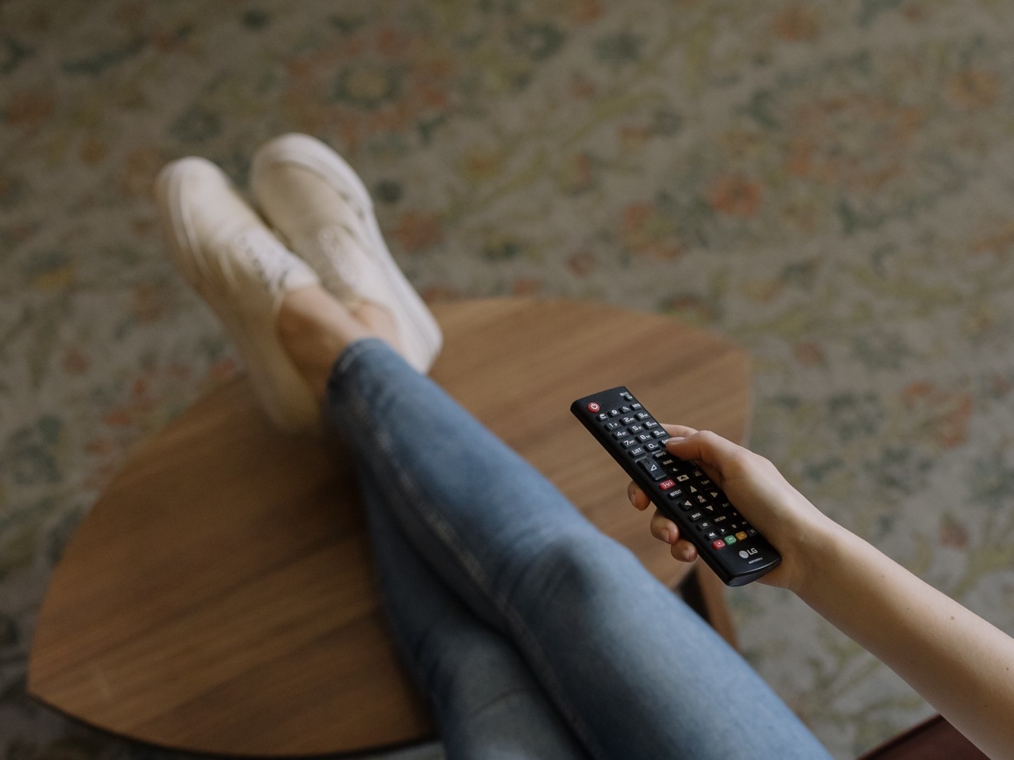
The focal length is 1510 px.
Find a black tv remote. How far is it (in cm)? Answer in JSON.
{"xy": [676, 487], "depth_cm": 89.5}
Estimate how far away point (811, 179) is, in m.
1.711
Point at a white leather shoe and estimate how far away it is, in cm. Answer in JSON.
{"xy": [238, 279], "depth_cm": 127.5}
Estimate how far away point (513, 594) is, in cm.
102.2
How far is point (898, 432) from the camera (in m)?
1.511
